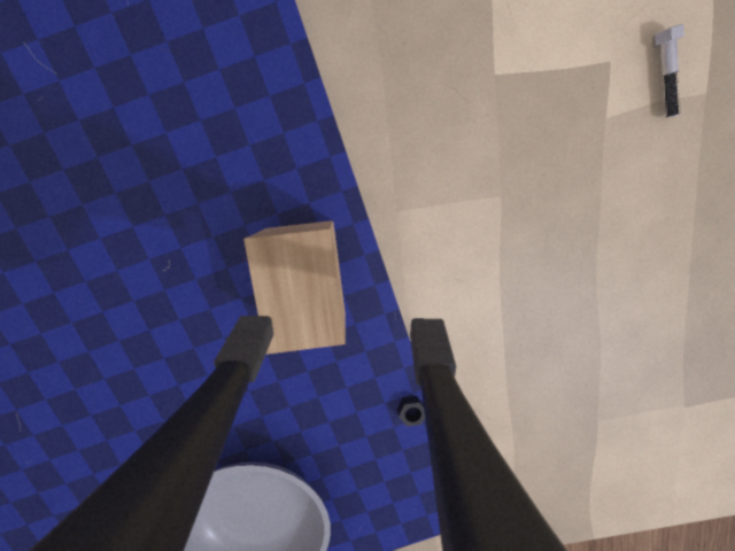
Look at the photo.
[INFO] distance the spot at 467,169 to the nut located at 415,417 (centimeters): 12.6
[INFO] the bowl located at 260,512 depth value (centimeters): 19.3
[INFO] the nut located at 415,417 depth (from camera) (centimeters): 18.6
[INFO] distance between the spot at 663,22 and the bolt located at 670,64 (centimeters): 2.0
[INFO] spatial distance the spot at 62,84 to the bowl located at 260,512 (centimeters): 22.1
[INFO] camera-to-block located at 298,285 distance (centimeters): 13.1
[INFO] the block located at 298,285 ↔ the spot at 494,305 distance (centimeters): 10.3
